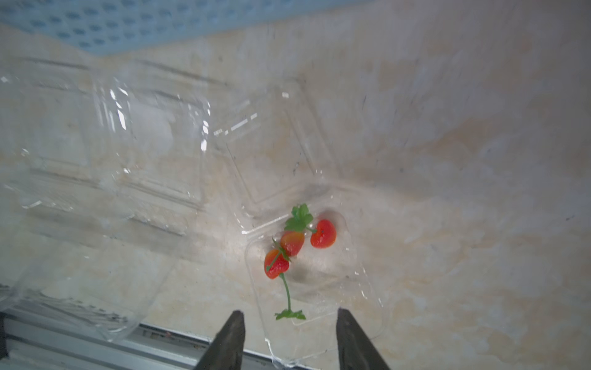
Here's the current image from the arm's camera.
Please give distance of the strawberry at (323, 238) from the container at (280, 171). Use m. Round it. The distance is about 0.07 meters.
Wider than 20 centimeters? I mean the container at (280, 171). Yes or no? No.
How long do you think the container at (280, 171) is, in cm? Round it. Best guess, 25 centimeters.
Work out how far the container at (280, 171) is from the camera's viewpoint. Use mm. About 195 millimeters from the camera.
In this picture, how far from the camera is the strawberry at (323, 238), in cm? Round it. The strawberry at (323, 238) sits about 19 centimeters away.
